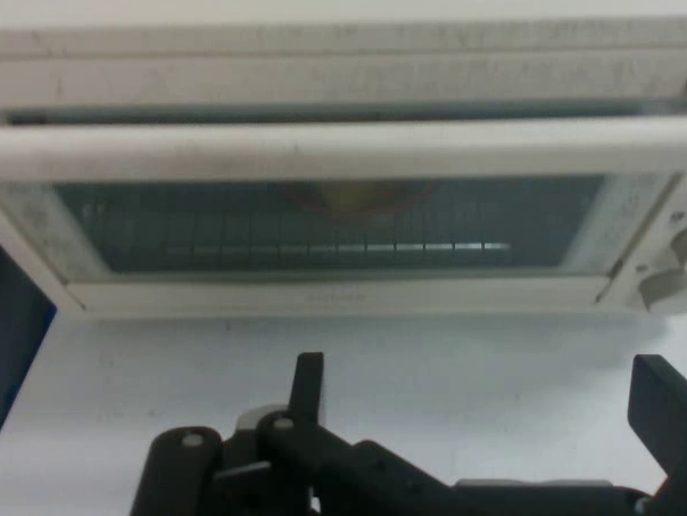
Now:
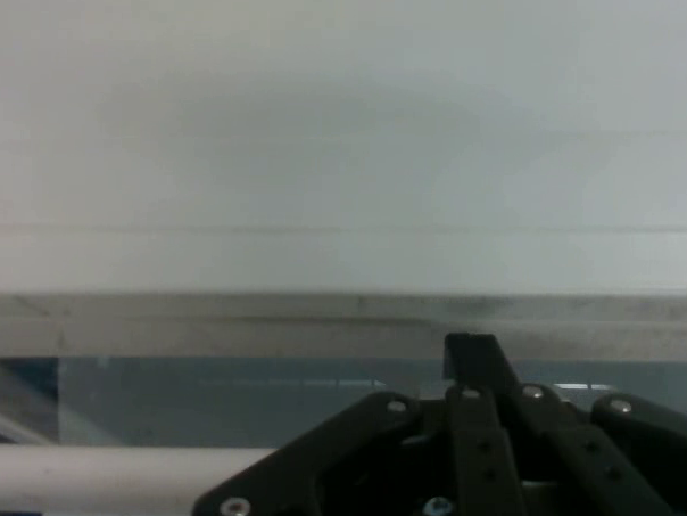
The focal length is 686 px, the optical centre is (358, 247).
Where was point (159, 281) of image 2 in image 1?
[126, 24]
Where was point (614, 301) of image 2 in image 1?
[423, 31]
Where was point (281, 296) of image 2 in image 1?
[207, 33]
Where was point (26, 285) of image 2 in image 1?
[38, 27]
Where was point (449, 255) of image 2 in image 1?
[318, 7]
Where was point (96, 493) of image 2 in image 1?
[85, 154]
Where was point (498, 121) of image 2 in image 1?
out of view
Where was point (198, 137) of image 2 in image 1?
out of view
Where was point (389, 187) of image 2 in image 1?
out of view
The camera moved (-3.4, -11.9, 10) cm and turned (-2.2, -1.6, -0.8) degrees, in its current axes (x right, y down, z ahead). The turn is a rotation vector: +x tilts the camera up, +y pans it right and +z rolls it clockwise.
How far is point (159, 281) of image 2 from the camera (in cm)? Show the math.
Same point in image 1: (126, 24)
Lens distortion: small
Corrected for the turn = (126, 24) rotated by (2.2, 1.6, 0.8) degrees = (148, -6)
Shift in y = -6 - 281 = -287 px
Pixels from centre = -6 - 247 = -253 px
Depth = (focal length * move down - pixels from centre * move ahead) / shift = (686 * (-11.9) - (-253) * 10) / (-287) = (-8163.4 - (-2530)) / (-287) = -5633.4 / (-287) = 19.6 cm
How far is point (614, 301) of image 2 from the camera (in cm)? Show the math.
Same point in image 1: (423, 31)
Lens distortion: small
Corrected for the turn = (423, 31) rotated by (2.2, 1.6, 0.8) degrees = (447, 2)
Shift in y = 2 - 301 = -299 px
Pixels from centre = 2 - 247 = -245 px
Depth = (focal length * move down - pixels from centre * move ahead) / shift = (686 * (-11.9) - (-245) * 10) / (-299) = (-8163.4 - (-2450)) / (-299) = -5713.4 / (-299) = 19.1 cm
